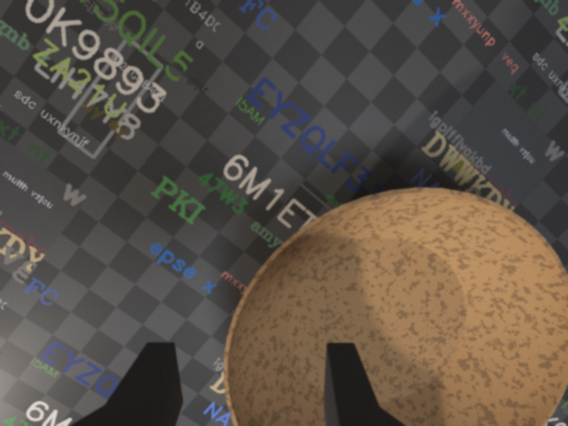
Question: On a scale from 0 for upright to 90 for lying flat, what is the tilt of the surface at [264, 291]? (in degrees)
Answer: 40°

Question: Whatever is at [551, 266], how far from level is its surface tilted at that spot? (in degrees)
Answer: 74°

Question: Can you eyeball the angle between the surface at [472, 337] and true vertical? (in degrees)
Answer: 52°

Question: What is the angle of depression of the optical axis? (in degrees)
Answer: 77°

